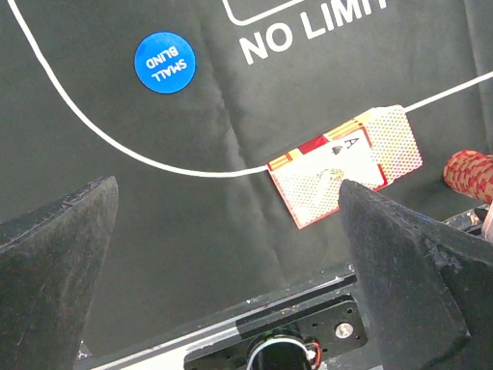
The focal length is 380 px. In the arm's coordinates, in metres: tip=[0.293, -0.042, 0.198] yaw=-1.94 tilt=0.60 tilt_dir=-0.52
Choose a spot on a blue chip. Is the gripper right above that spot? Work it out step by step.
Blue chip: at (165, 60)
Where the gripper would land: (207, 103)
Offset right in the picture ~ -0.034 m
Offset up in the picture ~ 0.036 m
Picture right, in the arm's axes = (cos(yaw), sin(yaw)) = (cos(-1.94), sin(-1.94)) = (-0.361, -0.933)
Picture up, in the arm's axes = (-sin(yaw), cos(yaw)) = (0.933, -0.361)
Move = offset right * picture right + offset up * picture up = -0.034 * (-0.361, -0.933) + 0.036 * (0.933, -0.361) = (0.046, 0.019) m
New position = tip + move = (0.293, -0.042) + (0.046, 0.019) = (0.339, -0.023) m
Distance to move = sqrt(0.046**2 + 0.019**2) = 0.050 m
Lined up (within 0.02 m)? 0.050 >= 0.02, so no
